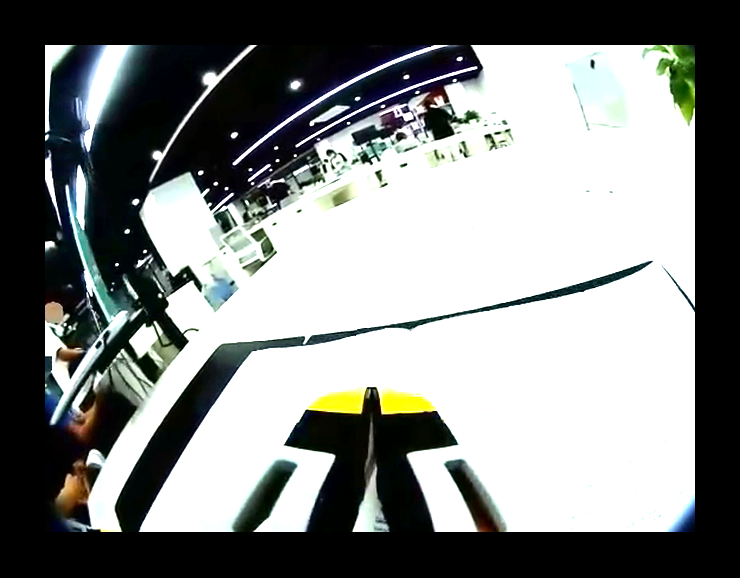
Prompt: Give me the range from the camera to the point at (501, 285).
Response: about 168 mm

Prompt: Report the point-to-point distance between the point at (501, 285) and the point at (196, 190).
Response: about 5317 mm

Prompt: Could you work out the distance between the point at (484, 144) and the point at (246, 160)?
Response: about 5137 mm

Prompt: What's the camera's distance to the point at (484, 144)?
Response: about 3620 mm

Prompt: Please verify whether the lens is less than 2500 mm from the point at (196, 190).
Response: no

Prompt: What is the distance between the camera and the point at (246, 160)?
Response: about 4825 mm

